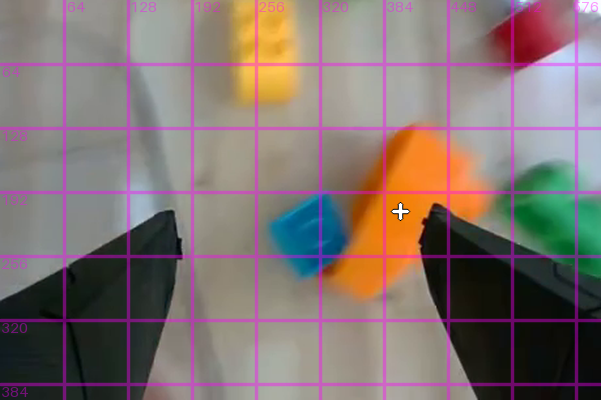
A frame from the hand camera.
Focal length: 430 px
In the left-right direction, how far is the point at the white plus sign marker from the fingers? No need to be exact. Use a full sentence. Relative to the jaws, the side-to-side position of the point at the white plus sign marker is 0.06 meters right.
